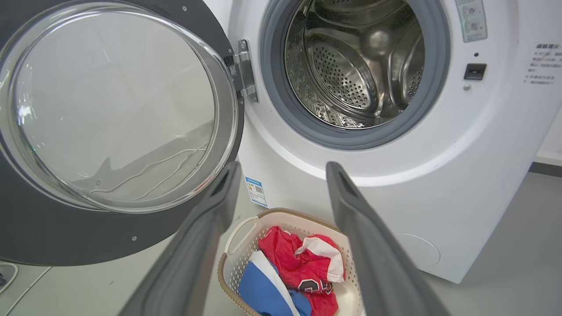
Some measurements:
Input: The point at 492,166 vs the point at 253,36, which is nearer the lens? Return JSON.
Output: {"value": "point at 492,166"}
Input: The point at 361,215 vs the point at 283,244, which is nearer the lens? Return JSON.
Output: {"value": "point at 361,215"}
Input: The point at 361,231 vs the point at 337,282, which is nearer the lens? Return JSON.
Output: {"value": "point at 361,231"}
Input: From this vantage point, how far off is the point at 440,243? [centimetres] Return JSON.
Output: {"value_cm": 44.2}
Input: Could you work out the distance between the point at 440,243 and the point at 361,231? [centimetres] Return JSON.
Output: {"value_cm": 50.6}
